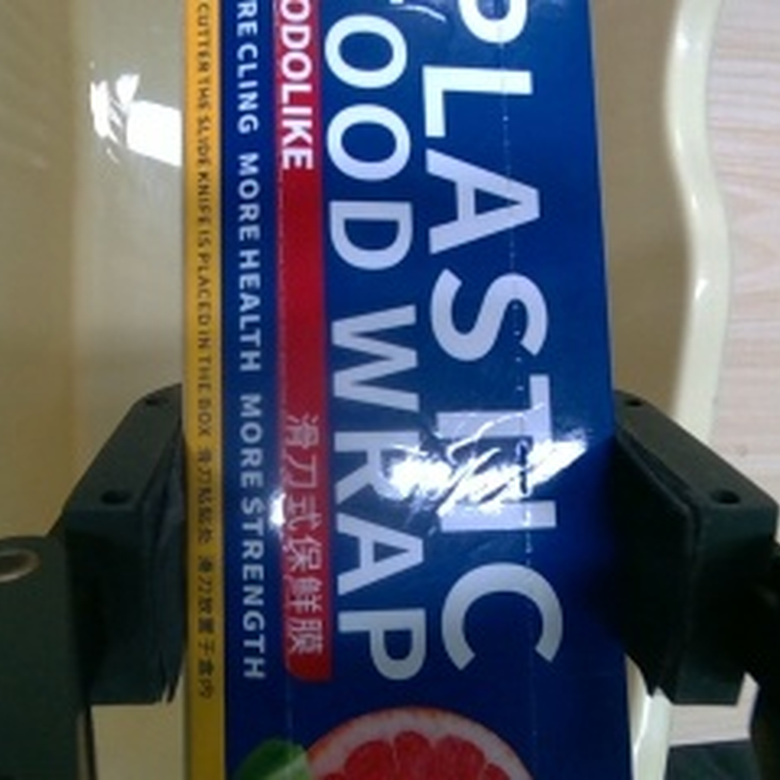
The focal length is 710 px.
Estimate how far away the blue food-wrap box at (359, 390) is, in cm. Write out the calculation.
Real span ≈ 5.6 cm
Endpoints: (186, 390), (609, 390)
Span in pixels = 609 − 186 = 423 px
Depth = focal length × real span ÷ span in pixels = 710 × 5.6 ÷ 423 = 9.4 cm
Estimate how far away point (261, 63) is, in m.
0.095
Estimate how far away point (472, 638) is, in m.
0.087
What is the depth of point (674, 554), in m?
0.078
